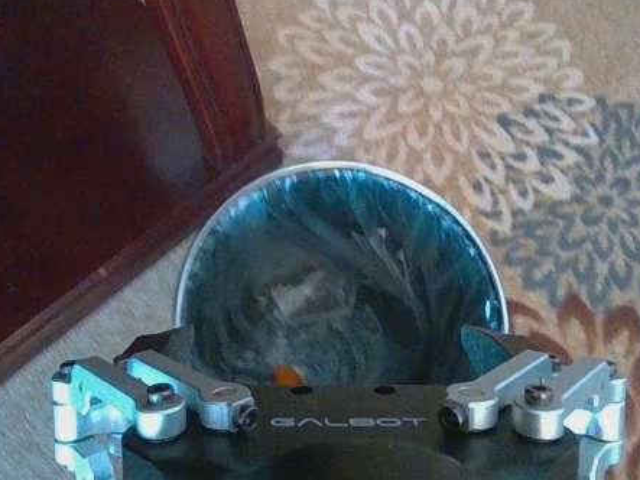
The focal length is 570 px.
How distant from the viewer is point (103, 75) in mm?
647

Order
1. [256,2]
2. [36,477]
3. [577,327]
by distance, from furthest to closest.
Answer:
1. [256,2]
2. [577,327]
3. [36,477]

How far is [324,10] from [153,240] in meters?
0.43

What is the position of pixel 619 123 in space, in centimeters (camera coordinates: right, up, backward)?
(40.5, 15.8, -76.6)

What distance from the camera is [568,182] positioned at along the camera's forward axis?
725 mm

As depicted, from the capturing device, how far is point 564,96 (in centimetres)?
77.6

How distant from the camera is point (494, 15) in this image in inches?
32.35

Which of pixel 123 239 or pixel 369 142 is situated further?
pixel 369 142

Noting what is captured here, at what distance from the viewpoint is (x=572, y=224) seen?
70.4 cm

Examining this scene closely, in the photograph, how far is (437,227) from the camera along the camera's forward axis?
0.42m

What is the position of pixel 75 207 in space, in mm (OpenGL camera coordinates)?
(-258, 34, -587)

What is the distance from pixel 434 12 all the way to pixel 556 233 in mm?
367

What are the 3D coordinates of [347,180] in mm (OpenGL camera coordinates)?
(20, 45, -422)

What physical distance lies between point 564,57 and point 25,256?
74.6 centimetres

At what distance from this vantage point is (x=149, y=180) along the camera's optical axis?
1.989 ft

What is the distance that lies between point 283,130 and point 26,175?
1.005 feet

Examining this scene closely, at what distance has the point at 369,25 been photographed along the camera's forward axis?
0.80m

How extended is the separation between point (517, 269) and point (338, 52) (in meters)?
0.37

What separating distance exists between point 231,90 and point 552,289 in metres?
0.43

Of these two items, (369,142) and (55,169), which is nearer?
(55,169)

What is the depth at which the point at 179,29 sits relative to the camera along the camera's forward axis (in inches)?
17.59

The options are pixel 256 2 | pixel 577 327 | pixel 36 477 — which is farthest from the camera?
pixel 256 2

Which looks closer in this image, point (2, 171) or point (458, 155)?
point (2, 171)
